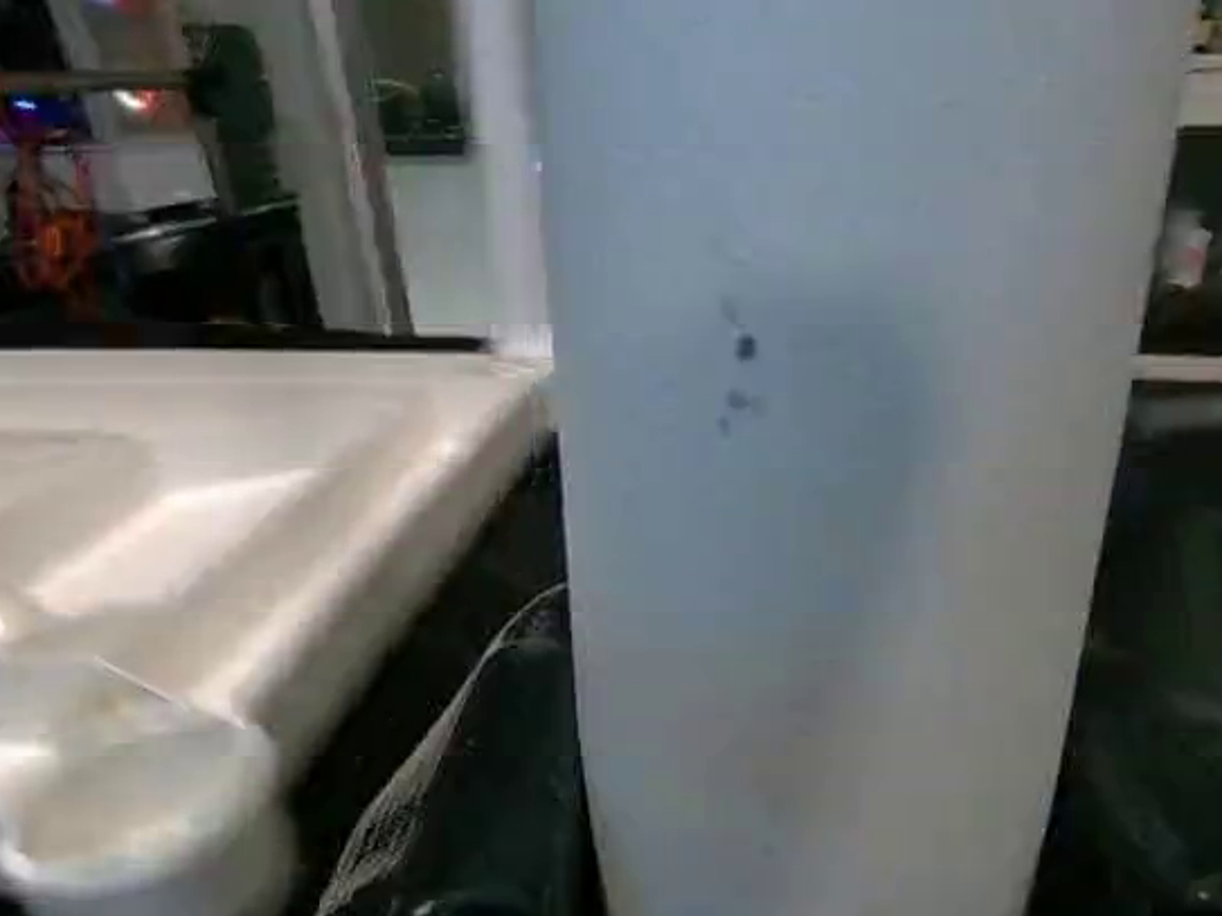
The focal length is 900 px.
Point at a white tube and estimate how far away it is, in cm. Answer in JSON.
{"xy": [854, 230], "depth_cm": 4.4}
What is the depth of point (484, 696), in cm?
7.2
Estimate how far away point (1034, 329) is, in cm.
4.8
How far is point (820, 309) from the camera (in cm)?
4.6
